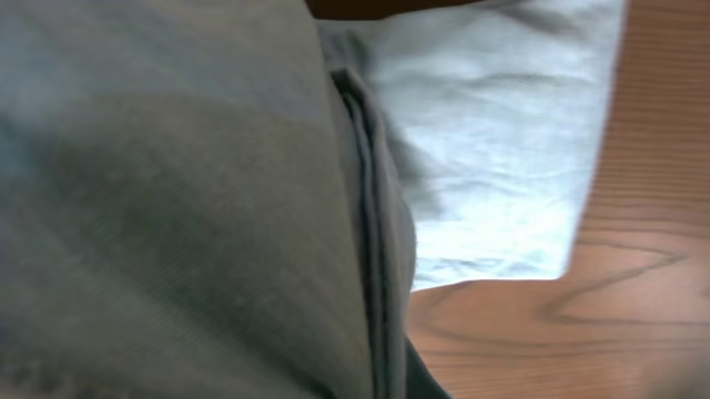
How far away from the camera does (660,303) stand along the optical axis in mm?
275

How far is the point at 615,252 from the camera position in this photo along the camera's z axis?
246 mm

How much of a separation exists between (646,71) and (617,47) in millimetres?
27

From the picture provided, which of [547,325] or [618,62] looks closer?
[618,62]

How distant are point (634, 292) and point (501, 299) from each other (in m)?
0.107

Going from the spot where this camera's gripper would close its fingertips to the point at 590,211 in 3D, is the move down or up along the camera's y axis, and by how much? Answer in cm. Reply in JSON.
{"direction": "up", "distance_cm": 2.7}

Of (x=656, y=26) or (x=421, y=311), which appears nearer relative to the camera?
(x=656, y=26)

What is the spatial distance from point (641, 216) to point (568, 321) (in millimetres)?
92

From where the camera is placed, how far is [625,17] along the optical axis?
0.179 meters

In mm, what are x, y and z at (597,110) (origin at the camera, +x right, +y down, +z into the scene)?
(130, -49, 194)

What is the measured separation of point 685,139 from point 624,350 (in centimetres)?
18.0

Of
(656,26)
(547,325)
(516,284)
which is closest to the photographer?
(656,26)

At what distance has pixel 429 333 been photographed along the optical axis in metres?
0.251

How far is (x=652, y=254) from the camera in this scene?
0.252 m

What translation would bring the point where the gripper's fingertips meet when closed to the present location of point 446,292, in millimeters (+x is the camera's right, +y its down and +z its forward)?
(59, 27, 142)

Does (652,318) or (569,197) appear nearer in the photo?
(569,197)

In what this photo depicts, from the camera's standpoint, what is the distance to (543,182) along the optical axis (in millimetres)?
195

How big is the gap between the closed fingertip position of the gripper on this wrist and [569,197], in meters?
0.165

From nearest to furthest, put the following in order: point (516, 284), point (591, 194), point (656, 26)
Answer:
point (656, 26), point (591, 194), point (516, 284)

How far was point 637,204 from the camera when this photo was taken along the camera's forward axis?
23.1 centimetres

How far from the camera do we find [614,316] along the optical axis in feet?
0.898

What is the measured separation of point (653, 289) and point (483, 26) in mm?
241

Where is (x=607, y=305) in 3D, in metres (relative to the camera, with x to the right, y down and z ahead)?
(0.186, 0.078, 0.267)

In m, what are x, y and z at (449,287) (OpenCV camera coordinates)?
(0.060, 0.057, 0.236)

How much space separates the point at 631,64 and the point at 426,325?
0.195 m

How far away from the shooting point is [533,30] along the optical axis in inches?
6.83
